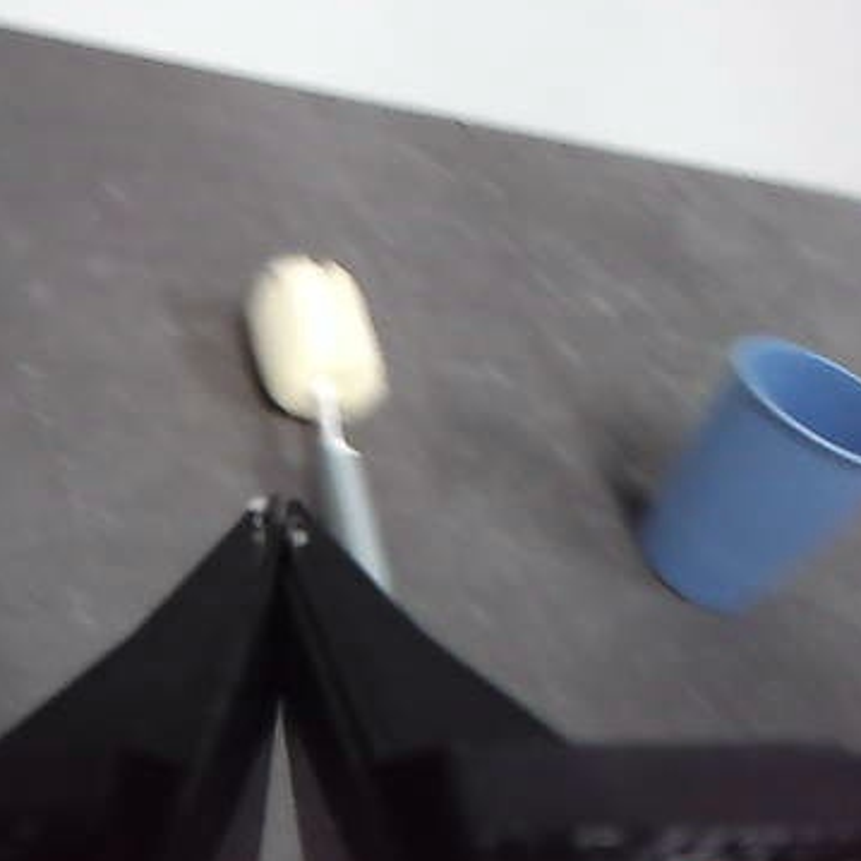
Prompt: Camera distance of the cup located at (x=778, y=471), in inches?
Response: 17.4 in

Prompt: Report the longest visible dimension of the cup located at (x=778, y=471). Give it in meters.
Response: 0.121 m

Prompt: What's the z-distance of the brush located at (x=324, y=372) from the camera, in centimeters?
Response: 48.3 cm

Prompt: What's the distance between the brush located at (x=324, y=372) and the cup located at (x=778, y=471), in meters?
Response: 0.189 m

